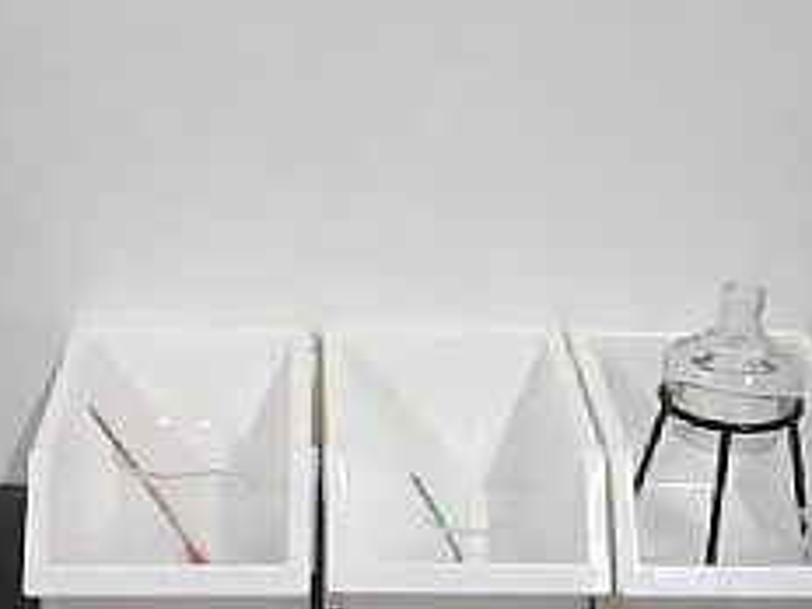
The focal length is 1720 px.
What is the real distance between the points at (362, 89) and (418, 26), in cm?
5.0
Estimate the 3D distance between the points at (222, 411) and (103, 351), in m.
0.086
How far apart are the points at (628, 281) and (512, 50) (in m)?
0.166
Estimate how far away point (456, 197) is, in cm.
107.2
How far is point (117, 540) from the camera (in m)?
1.067
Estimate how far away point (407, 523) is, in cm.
109.3
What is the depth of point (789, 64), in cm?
104.0
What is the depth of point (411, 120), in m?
1.053
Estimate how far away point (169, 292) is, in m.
1.099
